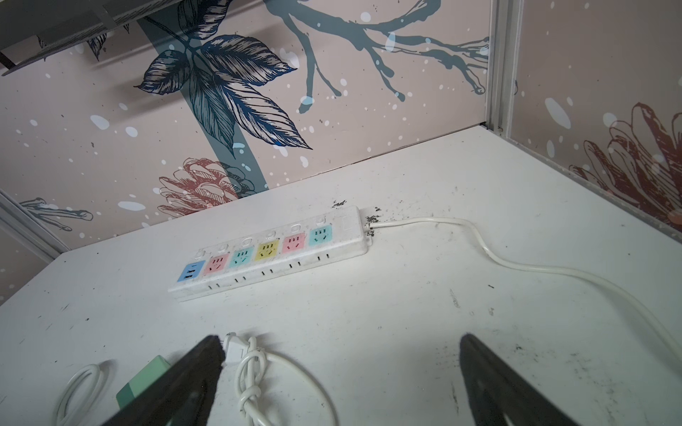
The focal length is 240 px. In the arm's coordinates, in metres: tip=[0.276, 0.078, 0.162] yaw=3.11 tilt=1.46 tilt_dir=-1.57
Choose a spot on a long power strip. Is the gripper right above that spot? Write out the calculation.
Long power strip: pixel (316, 241)
Spot straight below the gripper: below the picture
Offset right in the picture: about -0.067 m
Offset up in the picture: about 0.208 m
Picture right, in the arm's axes = (cos(yaw), sin(yaw)) = (cos(3.11), sin(3.11)) = (-1.000, 0.032)
Picture up, in the arm's axes = (-sin(yaw), cos(yaw)) = (-0.032, -1.000)
Move = offset right * picture right + offset up * picture up = -0.067 * (-1.000, 0.032) + 0.208 * (-0.032, -1.000) = (0.060, -0.210) m
Target = tip + move = (0.276, 0.078) + (0.060, -0.210) = (0.336, -0.132) m
Distance to move = sqrt(0.060^2 + (-0.210)^2) = 0.218 m
Lined up (within 0.02 m)? 0.218 >= 0.02, so no
